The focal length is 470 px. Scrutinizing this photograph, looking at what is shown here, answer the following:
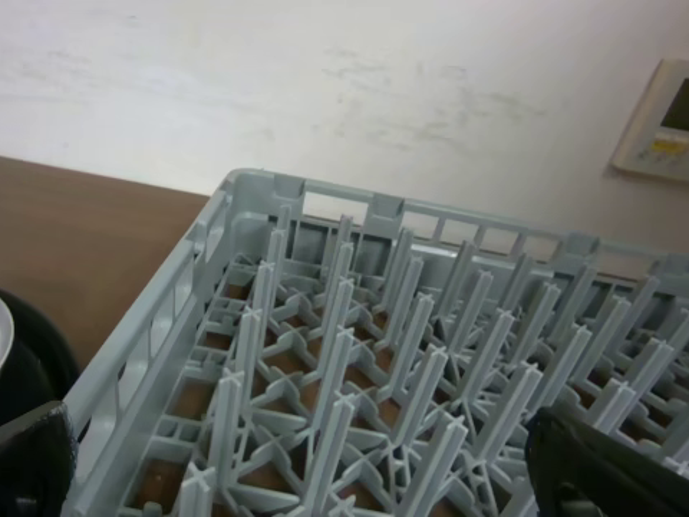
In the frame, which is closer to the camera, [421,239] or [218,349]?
[218,349]

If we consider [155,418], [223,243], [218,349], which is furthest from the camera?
[223,243]

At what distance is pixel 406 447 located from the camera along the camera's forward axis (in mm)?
294

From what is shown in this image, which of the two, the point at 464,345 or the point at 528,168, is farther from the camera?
the point at 528,168

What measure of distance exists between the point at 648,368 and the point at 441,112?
33.6 cm

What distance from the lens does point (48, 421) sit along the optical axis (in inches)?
3.20

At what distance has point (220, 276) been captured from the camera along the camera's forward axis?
410 millimetres

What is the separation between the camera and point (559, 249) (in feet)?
1.550

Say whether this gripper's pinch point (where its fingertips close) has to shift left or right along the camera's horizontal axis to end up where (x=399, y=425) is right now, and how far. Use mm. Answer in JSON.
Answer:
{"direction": "right", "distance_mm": 44}

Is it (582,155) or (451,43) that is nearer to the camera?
(451,43)

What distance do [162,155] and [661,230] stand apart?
650 mm

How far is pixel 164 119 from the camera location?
56.7 cm

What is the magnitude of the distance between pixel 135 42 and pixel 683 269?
63.4 cm

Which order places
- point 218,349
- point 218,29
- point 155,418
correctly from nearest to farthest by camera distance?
1. point 155,418
2. point 218,349
3. point 218,29

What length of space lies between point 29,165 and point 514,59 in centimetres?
61.9

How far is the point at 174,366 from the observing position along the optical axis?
282 mm

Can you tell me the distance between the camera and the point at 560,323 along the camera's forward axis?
45.2cm

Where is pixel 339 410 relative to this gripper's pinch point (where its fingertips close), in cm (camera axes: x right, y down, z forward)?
(0.8, 3.6, 12.3)

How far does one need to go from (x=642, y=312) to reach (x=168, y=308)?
1.519 feet

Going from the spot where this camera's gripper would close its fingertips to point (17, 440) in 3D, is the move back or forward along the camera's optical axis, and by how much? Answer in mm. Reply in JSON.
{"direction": "back", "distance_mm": 22}

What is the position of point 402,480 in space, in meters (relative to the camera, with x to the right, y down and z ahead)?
(0.033, 0.129, 0.275)

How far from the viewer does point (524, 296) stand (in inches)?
18.72

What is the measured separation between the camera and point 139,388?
22.9cm

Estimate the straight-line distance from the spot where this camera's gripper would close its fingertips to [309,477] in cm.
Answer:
16.7

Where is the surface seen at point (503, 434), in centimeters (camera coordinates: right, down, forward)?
(9.7, 10.9, 29.9)

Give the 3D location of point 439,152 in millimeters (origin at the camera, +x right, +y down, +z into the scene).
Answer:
(116, -130, 590)

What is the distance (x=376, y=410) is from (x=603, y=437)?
0.243m
